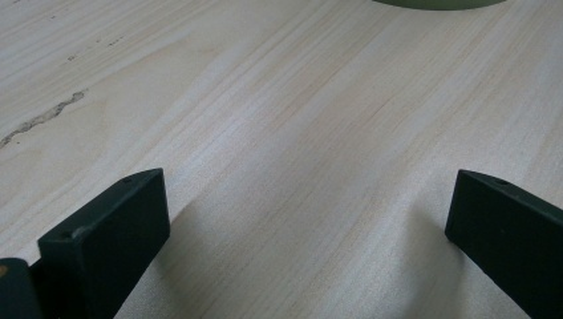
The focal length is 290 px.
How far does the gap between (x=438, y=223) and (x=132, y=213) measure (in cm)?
9.6

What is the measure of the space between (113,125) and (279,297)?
9.2 centimetres

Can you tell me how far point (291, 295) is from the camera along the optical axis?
0.089m

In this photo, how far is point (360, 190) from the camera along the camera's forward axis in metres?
0.105

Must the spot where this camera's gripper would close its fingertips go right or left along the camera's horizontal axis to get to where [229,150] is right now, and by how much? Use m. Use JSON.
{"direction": "left", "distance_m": 0.030}

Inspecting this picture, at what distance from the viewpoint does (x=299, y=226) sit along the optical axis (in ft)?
0.324

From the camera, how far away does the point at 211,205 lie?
0.102 metres

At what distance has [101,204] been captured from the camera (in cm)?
6.3

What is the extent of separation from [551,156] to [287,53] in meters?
0.116

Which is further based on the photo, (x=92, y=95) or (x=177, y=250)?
(x=92, y=95)

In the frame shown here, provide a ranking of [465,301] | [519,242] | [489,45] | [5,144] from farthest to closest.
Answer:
[489,45] > [5,144] > [465,301] > [519,242]

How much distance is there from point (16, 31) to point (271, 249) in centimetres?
16.3

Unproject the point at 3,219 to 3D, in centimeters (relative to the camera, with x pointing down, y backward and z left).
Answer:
(2.1, -9.9, 9.6)

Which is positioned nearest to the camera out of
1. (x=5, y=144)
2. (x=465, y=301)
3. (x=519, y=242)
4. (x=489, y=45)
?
(x=519, y=242)

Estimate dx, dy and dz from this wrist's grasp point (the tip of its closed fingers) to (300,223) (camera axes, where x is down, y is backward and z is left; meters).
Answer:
(0.015, 0.014, 0.003)

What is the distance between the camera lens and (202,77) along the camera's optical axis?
128 millimetres

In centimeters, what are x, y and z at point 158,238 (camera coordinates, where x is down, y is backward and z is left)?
(2.1, -7.8, 3.3)

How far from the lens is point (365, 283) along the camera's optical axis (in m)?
0.091

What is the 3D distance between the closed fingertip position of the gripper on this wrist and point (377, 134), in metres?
0.034

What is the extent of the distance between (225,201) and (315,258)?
0.037 m

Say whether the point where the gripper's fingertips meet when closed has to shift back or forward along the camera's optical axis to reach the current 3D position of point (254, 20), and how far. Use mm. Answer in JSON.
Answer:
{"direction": "forward", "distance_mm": 31}

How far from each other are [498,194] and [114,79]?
147mm

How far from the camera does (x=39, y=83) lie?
126 mm

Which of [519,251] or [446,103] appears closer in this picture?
[519,251]

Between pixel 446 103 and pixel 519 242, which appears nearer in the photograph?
pixel 519 242

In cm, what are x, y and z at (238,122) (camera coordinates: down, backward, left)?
(-1.5, -11.7, 1.8)

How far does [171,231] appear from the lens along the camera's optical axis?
0.098 meters
